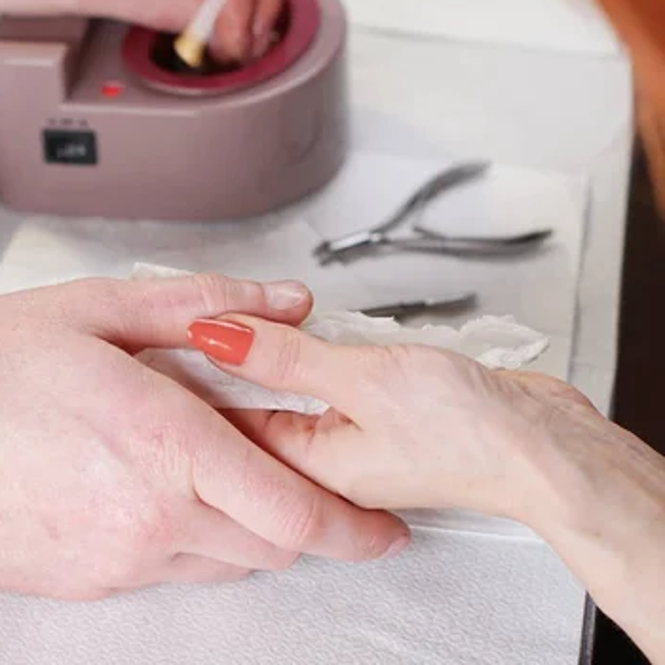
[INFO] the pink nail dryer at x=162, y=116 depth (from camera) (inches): 31
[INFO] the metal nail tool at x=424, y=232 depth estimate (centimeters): 80
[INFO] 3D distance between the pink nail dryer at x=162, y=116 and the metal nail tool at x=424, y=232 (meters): 0.12
